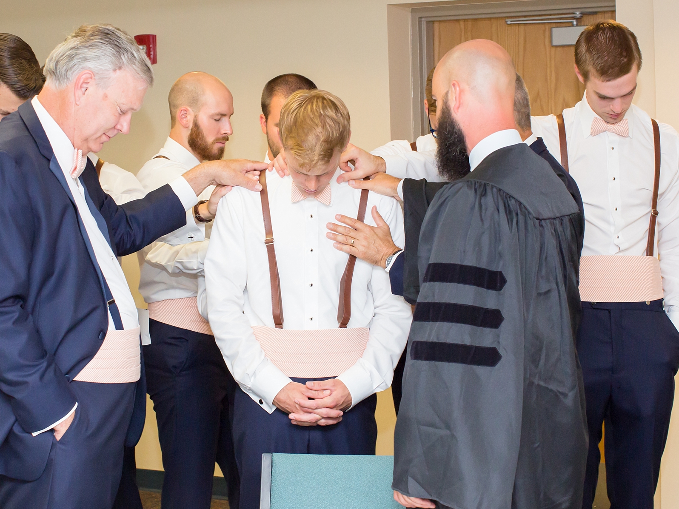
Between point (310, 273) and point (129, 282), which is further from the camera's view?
point (129, 282)

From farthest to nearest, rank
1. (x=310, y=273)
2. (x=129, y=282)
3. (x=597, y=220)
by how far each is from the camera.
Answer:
(x=129, y=282) > (x=597, y=220) > (x=310, y=273)

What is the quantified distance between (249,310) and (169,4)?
2.36 m

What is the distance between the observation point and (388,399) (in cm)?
405

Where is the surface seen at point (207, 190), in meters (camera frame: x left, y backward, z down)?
(0.53, -2.98, -0.26)

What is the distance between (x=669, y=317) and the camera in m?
2.77

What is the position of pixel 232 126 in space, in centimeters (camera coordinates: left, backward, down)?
(58, -402, -69)

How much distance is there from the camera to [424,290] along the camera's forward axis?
68.2 inches

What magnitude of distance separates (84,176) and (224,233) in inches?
17.6

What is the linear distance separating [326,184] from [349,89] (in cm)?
171

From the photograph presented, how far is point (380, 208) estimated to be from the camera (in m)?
2.39

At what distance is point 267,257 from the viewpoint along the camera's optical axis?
90.0 inches

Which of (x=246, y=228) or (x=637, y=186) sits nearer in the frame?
(x=246, y=228)

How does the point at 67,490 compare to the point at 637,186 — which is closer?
the point at 67,490

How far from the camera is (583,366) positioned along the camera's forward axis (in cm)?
263

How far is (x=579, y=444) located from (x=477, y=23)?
2855 millimetres

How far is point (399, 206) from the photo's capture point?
244cm

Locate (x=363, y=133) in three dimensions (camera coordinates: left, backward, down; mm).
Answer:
(-126, -3893, -628)

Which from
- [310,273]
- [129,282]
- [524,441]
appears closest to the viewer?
[524,441]

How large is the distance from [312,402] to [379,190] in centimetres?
69

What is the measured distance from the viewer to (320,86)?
3.97m

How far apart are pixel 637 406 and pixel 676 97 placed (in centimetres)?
144

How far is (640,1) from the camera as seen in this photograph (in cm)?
349
